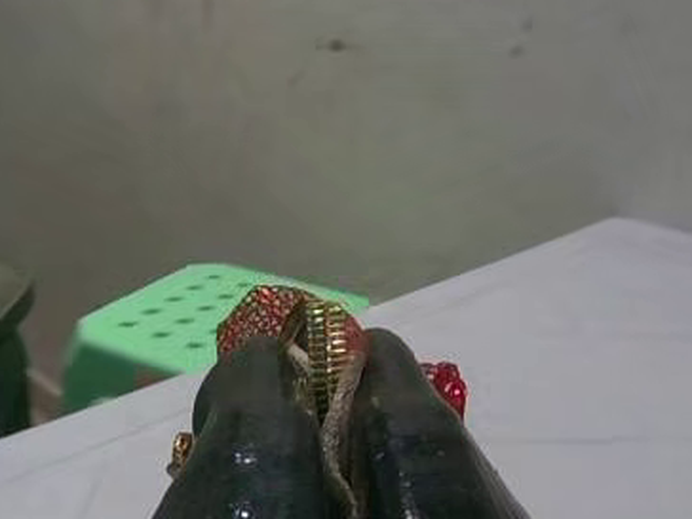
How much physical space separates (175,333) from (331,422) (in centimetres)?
68.2

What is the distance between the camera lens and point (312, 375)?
0.287ft

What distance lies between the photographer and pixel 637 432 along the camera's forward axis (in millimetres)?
342

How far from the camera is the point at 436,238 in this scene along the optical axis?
34.49 inches

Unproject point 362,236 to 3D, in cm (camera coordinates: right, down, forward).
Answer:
(1.6, -2.6, 91.4)

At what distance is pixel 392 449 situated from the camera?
0.068 m

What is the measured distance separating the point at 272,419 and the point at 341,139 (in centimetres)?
85.3

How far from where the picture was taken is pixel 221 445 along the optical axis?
0.218 feet

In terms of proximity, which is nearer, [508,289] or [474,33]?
[508,289]

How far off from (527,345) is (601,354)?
0.037 m

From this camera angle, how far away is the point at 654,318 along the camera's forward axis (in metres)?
0.478

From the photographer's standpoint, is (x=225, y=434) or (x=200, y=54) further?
(x=200, y=54)

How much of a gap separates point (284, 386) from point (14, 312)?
836 millimetres

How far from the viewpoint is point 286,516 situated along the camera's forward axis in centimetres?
5.9

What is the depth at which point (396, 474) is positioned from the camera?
66 mm

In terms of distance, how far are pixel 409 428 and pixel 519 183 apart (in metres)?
0.807

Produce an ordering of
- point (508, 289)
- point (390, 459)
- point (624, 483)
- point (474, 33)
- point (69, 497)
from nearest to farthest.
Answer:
point (390, 459) < point (69, 497) < point (624, 483) < point (508, 289) < point (474, 33)

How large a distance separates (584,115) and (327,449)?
32.51 inches

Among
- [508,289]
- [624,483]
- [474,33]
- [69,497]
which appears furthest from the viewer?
[474,33]

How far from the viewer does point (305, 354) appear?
0.091 m

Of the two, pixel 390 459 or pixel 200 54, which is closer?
pixel 390 459

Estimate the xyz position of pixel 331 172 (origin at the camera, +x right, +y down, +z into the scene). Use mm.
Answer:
(-19, -102, 922)

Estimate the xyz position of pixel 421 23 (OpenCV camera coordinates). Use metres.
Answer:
(0.076, -0.249, 0.859)
